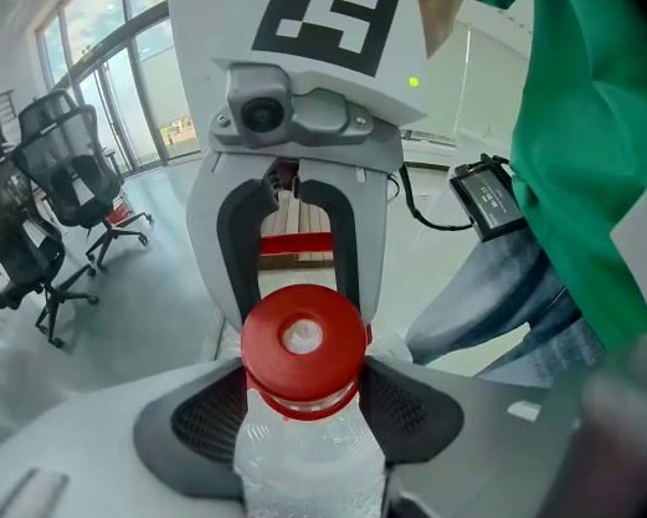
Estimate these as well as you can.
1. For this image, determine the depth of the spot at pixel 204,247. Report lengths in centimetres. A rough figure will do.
10cm.
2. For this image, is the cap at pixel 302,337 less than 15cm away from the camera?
Yep.
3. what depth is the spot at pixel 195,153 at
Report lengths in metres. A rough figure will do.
2.64m.
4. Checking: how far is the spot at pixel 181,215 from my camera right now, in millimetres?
1313mm.
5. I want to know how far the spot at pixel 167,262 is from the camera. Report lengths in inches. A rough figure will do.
36in.
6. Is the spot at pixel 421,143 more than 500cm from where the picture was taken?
Nope.
